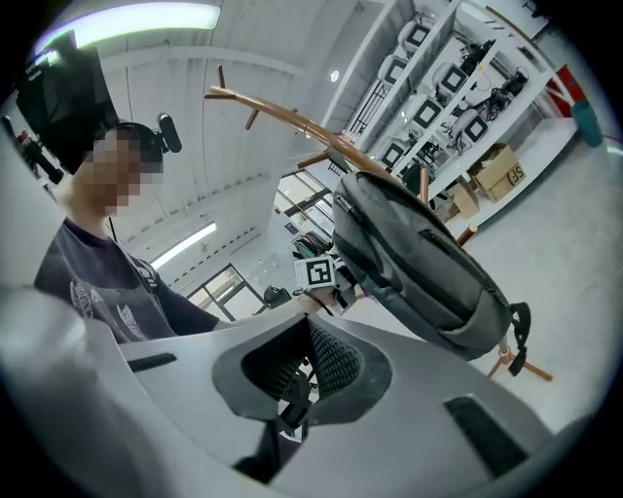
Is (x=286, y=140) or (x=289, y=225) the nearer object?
(x=286, y=140)

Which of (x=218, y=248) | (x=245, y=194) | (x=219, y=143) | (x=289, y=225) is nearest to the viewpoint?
(x=219, y=143)

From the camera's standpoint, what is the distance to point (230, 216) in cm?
302.1

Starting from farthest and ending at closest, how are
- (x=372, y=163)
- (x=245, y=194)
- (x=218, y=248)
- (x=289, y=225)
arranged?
(x=289, y=225) → (x=218, y=248) → (x=245, y=194) → (x=372, y=163)

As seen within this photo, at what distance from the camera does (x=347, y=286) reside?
0.325 meters

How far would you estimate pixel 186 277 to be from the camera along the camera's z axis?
306.0cm

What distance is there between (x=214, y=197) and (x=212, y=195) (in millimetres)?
52

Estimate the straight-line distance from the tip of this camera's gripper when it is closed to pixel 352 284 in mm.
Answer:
261

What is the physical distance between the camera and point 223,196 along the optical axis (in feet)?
7.410

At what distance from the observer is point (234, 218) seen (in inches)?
126.15

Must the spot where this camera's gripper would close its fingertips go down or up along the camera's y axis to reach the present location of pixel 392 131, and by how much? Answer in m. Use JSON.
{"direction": "up", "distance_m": 1.398}

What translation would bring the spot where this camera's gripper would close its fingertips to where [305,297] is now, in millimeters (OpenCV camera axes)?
(-3, 66, 226)

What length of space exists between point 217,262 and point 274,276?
1.652 metres

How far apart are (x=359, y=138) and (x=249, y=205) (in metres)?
2.892

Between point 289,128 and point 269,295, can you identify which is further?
point 289,128

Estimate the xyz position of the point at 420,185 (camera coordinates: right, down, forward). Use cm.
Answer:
(114.8, -63.3, 125.0)

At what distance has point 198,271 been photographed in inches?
128.78

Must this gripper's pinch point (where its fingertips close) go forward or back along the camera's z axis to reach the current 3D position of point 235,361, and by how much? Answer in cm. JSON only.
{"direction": "back", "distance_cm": 5.2}

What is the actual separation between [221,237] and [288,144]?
2642 mm

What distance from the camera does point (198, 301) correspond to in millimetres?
3210

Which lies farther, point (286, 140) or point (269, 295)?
point (286, 140)

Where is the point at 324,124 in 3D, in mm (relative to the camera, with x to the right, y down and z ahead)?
(159, -1266, 1260)

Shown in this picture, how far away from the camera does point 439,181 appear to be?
40.80 inches

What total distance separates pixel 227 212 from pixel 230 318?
8.889ft

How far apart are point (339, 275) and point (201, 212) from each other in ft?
8.436

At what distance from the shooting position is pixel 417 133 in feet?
3.107

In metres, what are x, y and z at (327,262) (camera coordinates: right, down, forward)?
(0.040, 0.035, 0.322)
